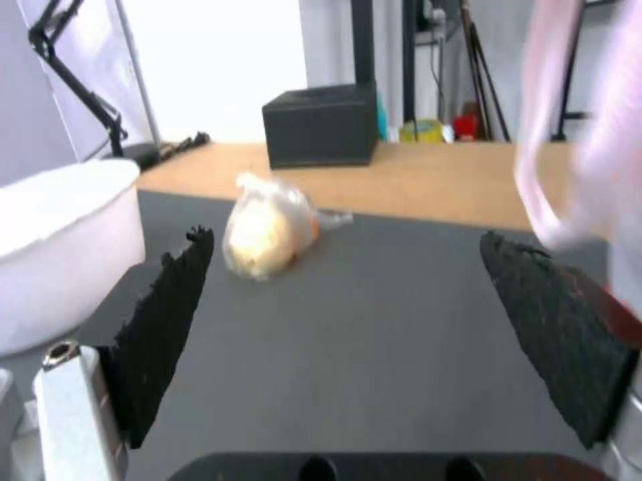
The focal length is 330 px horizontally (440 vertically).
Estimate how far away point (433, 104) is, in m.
1.686
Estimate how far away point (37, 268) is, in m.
0.296
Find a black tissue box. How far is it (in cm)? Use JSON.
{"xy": [324, 125], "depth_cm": 59.1}
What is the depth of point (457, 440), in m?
0.204
